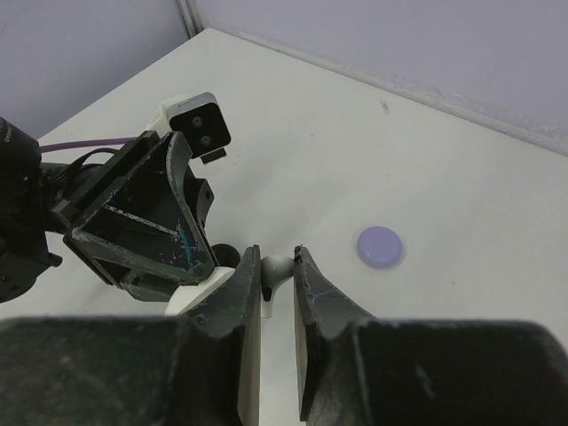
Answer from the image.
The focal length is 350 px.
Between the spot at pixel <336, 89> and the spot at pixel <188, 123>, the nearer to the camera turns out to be the spot at pixel <188, 123>.
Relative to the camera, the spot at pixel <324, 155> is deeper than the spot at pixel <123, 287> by 27.5 cm.
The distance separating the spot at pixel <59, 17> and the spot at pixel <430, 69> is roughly 60.5 cm.
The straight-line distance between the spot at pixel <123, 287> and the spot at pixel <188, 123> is 13.3 cm.
